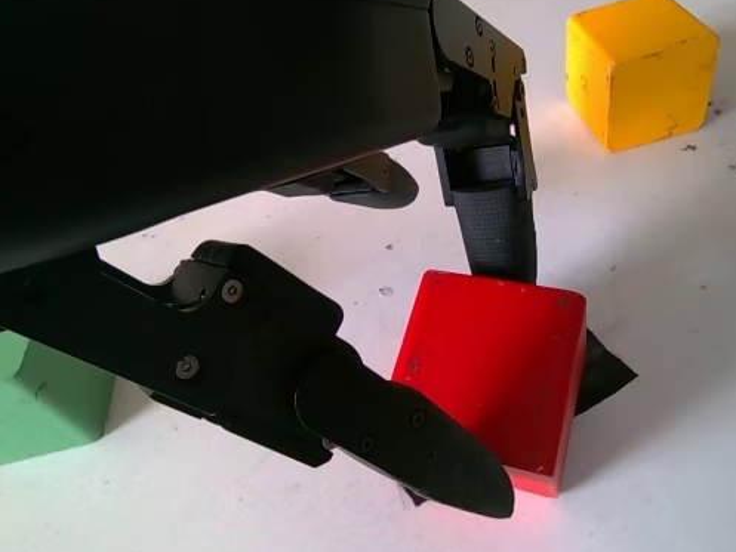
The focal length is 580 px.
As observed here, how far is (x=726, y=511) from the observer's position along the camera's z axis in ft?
0.50

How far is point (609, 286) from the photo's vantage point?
196 millimetres

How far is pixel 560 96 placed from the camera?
25.1 cm

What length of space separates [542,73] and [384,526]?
204 mm

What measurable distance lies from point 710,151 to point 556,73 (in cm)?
7.7

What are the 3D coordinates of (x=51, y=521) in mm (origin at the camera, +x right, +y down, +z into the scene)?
(-106, 82, 200)

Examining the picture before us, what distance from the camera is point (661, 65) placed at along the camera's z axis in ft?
0.65

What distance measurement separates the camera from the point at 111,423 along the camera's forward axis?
21.5cm

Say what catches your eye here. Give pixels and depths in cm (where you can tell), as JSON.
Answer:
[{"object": "red block", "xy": [498, 369]}, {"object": "green block", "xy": [6, 401], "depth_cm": 18.4}]

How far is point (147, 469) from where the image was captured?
0.20m

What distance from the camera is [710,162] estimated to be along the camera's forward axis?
0.21 meters

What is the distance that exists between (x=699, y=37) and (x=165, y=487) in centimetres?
23.8

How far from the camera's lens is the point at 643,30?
199mm

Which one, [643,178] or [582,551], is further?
[643,178]

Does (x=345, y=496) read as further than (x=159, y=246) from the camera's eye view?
No

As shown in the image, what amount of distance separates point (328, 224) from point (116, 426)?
0.362 feet

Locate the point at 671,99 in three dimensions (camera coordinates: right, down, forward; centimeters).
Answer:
(11.4, -6.6, 21.0)
